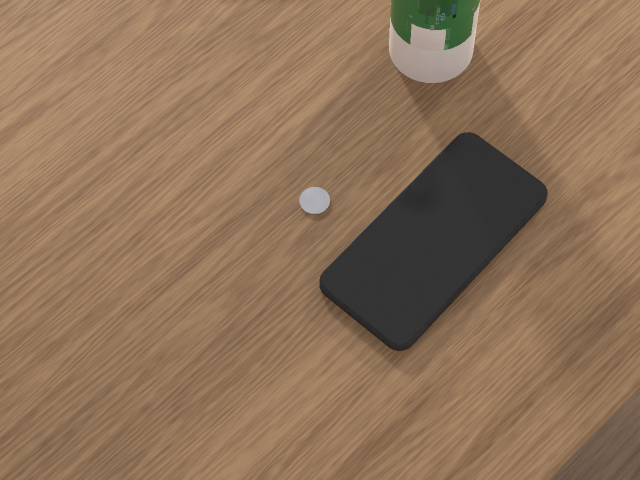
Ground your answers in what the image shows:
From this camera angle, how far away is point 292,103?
3.412 ft

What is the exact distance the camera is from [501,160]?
1007 millimetres

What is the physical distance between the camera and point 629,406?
1.614 m

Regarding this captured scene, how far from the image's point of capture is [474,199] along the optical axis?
994mm

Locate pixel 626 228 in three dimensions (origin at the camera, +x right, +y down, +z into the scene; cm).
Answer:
(20.4, -0.8, 99.2)

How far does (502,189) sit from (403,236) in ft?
0.248

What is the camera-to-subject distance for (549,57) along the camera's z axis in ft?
3.458

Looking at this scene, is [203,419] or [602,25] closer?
[203,419]

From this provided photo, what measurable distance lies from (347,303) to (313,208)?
0.250 feet

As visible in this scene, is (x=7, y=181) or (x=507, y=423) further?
(x=7, y=181)

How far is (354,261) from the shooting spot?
0.975m

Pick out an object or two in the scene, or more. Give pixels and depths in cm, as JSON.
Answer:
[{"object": "phone", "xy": [433, 240], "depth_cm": 98.1}]

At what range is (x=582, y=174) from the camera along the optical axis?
3.317ft

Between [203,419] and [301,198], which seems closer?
[203,419]

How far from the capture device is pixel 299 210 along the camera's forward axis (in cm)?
100.2

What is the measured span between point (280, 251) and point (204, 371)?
0.319 ft

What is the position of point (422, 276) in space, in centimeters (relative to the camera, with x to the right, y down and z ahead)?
(6.7, 2.4, 96.9)

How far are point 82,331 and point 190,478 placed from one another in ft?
0.405
